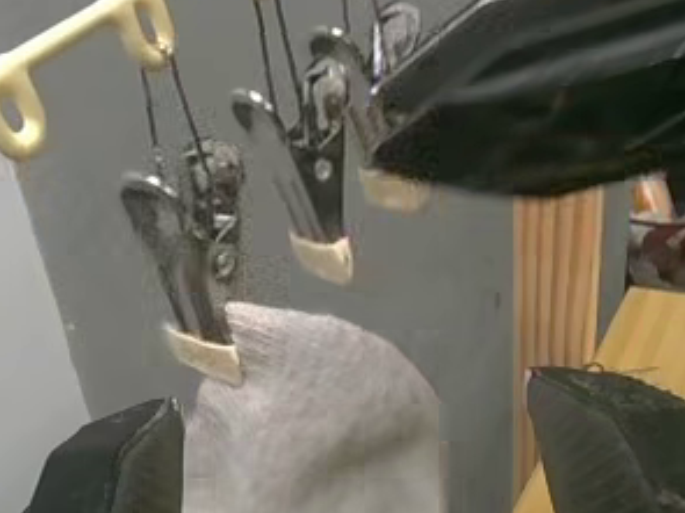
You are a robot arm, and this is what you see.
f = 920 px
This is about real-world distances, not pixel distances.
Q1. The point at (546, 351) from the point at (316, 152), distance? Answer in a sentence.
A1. It comes to 34.5 cm.

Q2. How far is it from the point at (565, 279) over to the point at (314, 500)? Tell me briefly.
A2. About 32.2 cm apart.

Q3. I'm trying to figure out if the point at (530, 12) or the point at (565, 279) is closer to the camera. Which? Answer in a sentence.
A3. The point at (530, 12) is closer.

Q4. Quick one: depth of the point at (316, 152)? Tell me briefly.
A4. About 17.5 cm.

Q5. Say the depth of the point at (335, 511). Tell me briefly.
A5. Estimated at 17.5 cm.

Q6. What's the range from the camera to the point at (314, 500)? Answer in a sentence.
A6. Its depth is about 17.3 cm.

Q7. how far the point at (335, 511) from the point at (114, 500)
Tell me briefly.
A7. Around 10.6 cm.

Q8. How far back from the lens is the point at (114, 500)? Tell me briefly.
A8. Somewhere near 7.5 cm.

